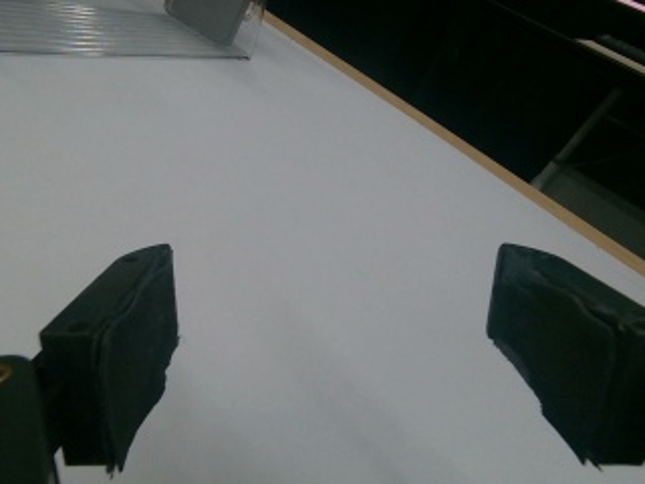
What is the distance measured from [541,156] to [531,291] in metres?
1.727

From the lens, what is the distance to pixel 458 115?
1.673m

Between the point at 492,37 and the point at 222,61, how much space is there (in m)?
1.384

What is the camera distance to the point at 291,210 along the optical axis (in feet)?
0.871

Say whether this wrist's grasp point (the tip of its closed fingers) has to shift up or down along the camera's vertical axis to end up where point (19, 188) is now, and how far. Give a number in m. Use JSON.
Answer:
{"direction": "up", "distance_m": 0.032}

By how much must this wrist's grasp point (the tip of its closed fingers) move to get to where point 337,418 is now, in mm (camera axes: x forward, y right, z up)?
(60, 5, -63)

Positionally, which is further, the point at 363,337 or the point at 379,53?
the point at 379,53

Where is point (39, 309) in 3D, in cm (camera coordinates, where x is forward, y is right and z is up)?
(15.8, -10.7, -2.6)

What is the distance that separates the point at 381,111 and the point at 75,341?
426 mm

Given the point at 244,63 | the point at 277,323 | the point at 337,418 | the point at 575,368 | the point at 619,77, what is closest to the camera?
the point at 575,368

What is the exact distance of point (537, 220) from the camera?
384 mm

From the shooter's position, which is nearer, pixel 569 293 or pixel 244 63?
pixel 569 293

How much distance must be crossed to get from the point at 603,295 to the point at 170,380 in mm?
139

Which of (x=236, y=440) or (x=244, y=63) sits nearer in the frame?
(x=236, y=440)

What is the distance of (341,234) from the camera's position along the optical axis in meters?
0.266

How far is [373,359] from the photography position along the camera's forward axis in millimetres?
202

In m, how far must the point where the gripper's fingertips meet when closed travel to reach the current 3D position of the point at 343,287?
0.120

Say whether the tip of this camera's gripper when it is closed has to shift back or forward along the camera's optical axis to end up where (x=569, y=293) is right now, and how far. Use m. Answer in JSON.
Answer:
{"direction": "back", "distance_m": 0.036}

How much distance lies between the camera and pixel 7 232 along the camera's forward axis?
17.8 centimetres

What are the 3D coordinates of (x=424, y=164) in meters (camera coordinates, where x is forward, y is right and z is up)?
(0.389, 0.088, 0.068)

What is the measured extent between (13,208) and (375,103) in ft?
1.171

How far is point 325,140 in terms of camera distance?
1.167 feet

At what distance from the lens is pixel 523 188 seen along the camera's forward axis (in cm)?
49.2

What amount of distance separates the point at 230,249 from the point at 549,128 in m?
1.645

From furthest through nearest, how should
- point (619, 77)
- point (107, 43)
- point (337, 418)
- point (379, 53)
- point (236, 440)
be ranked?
point (379, 53), point (619, 77), point (107, 43), point (337, 418), point (236, 440)

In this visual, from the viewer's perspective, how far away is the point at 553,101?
155.2 cm

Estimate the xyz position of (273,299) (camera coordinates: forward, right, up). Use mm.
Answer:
(207, -24, -27)
